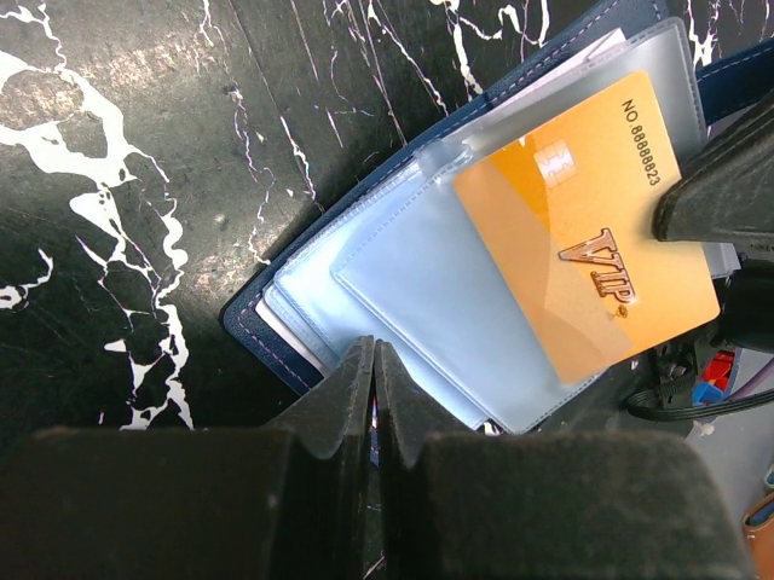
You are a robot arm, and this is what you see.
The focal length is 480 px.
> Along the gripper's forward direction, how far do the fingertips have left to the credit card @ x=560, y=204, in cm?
It's 2.1 centimeters.
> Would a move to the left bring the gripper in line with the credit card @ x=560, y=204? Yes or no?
No.
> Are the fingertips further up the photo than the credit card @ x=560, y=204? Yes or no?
No.
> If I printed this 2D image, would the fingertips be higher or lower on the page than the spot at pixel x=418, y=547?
The fingertips are higher in the 2D image.
